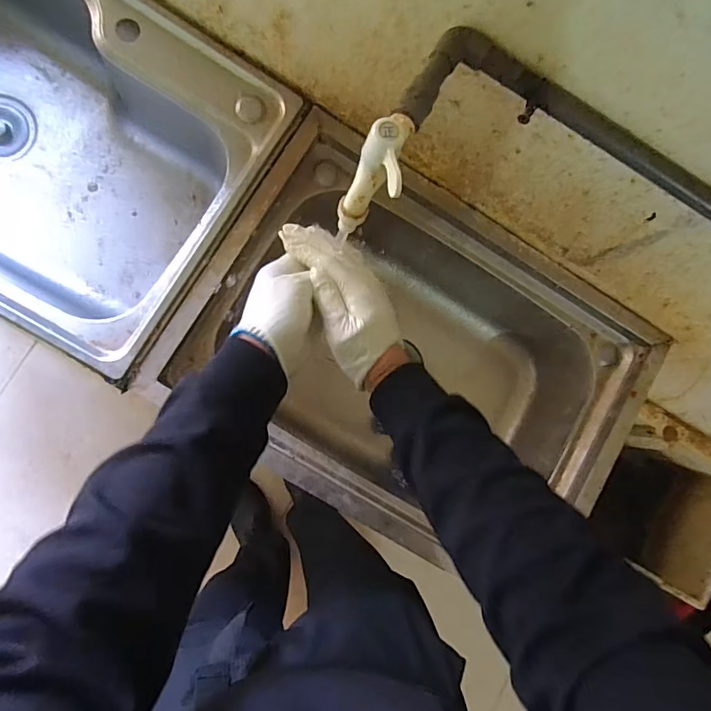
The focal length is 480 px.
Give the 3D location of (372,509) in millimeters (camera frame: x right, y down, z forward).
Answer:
(21, 201, 626)

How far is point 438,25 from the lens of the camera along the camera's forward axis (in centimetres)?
44.0

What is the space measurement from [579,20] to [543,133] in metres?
0.128

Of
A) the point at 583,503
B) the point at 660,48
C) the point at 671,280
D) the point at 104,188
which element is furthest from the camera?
the point at 104,188

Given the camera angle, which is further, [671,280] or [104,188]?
[104,188]

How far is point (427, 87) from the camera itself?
0.400 m

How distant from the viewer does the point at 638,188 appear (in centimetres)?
48.3

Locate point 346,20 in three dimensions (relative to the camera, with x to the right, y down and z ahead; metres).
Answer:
(-0.009, -0.341, 0.491)

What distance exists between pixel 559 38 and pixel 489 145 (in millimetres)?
161

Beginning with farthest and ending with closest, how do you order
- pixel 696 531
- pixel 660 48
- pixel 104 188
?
pixel 696 531 → pixel 104 188 → pixel 660 48

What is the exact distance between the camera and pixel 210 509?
0.360 m

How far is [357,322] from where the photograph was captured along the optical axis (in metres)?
0.440

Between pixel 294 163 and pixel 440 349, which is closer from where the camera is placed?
pixel 294 163

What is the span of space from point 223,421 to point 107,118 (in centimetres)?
66.1

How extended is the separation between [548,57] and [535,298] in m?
0.381

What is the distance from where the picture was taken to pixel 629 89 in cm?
39.5

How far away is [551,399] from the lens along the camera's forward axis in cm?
80.3

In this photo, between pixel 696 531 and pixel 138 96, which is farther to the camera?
pixel 696 531

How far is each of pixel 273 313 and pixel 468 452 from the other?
201 mm

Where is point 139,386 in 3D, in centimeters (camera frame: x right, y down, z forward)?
(-26.6, 3.8, 59.3)

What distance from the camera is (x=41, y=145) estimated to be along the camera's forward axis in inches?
30.45

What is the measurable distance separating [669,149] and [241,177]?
1.566ft

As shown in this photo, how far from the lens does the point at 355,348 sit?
44.3 centimetres
